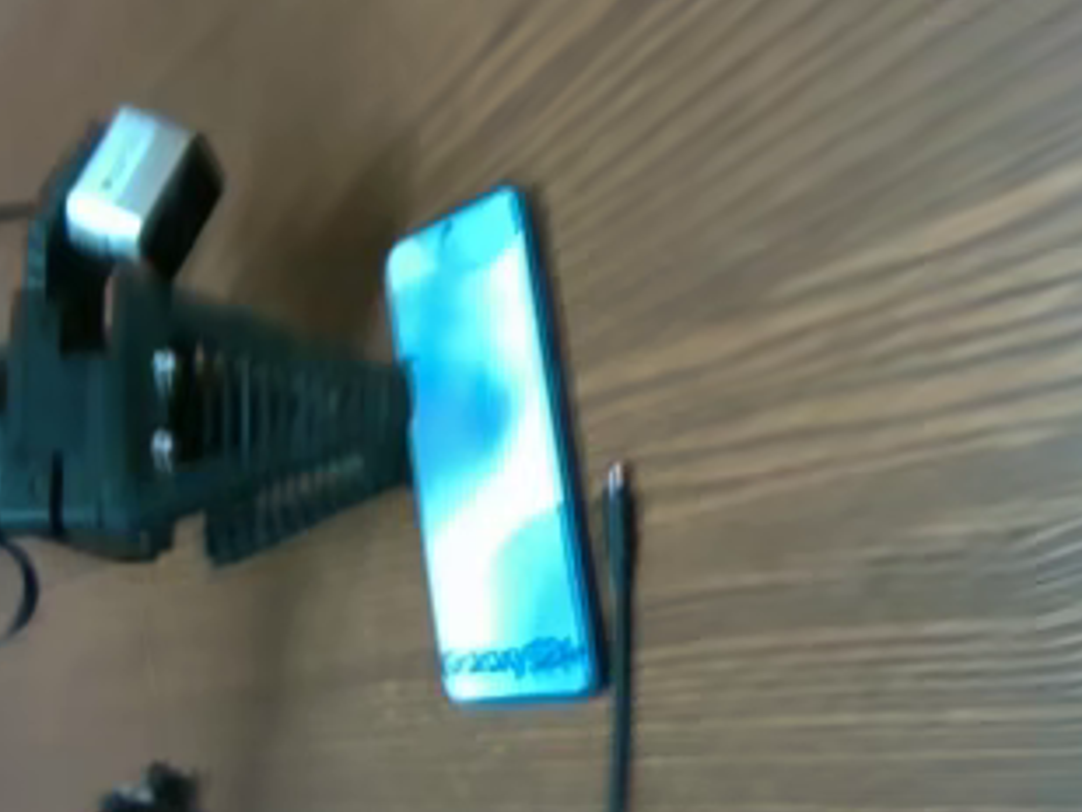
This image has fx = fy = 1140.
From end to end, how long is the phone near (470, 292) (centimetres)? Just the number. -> 15.7
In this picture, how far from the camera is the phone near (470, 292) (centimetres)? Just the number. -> 36.2
